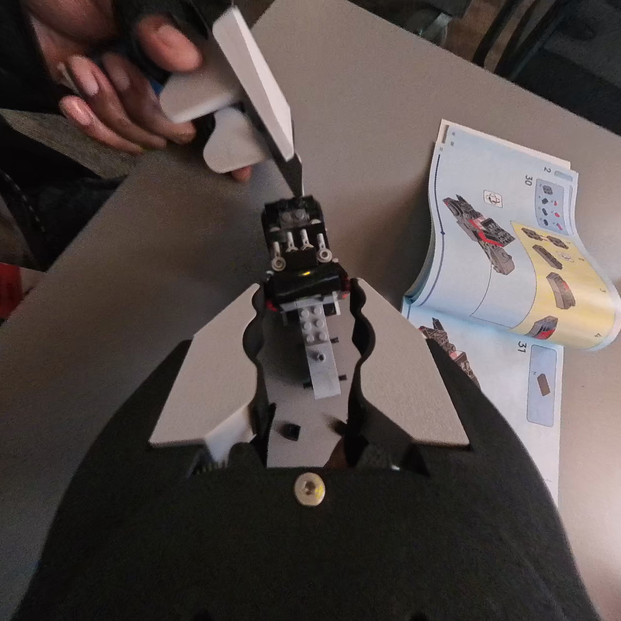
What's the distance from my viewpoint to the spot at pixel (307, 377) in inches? ~7.0 inches
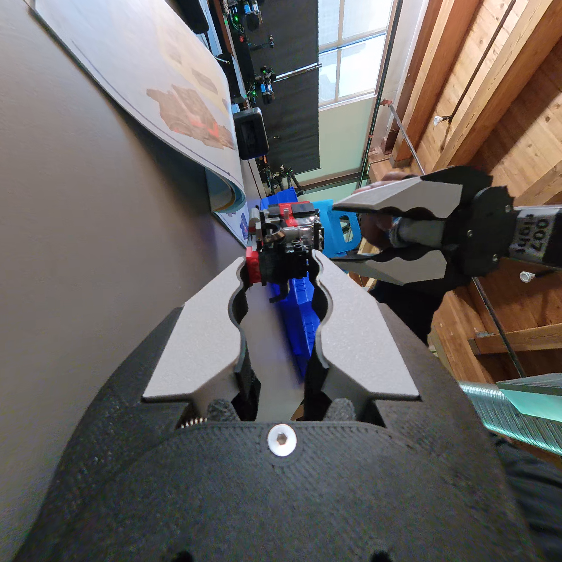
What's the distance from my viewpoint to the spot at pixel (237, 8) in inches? ~72.4 inches
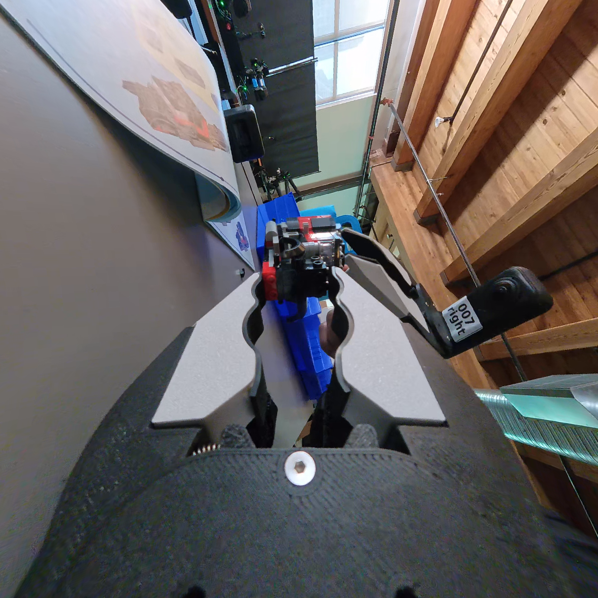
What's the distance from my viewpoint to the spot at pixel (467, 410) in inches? ~2.6 inches
